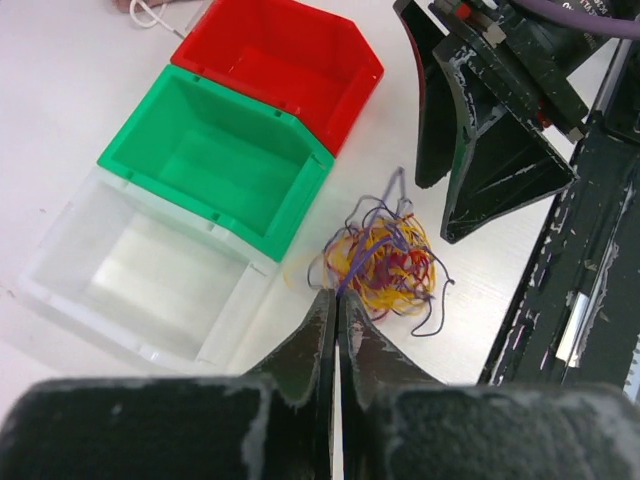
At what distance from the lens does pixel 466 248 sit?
1.424 feet

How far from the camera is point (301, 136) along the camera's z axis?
40.5cm

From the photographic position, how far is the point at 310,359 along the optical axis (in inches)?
3.37

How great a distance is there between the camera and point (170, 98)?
1.418ft

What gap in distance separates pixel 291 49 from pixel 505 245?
31.8cm

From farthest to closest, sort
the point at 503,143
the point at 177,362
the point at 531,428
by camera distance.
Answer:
the point at 177,362 > the point at 503,143 > the point at 531,428

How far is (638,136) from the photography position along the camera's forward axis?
449 millimetres

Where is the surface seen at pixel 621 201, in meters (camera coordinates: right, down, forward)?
(0.319, -0.041, 0.437)

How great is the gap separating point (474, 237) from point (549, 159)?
0.232 metres

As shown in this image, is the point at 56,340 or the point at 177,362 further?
the point at 56,340

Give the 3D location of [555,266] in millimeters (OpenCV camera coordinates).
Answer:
(238, 27, 423)

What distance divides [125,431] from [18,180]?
0.554 meters

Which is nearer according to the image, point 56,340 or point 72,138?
point 56,340

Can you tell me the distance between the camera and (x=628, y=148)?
17.82 inches

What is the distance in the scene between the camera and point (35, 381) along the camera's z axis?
420 millimetres

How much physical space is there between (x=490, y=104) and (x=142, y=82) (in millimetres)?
444

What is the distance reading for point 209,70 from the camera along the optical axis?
1.367ft

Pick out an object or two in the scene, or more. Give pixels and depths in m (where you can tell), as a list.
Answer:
- see-through box [43,270]
- red box [353,100]: 0.440 m
- green box [293,210]: 0.415 m
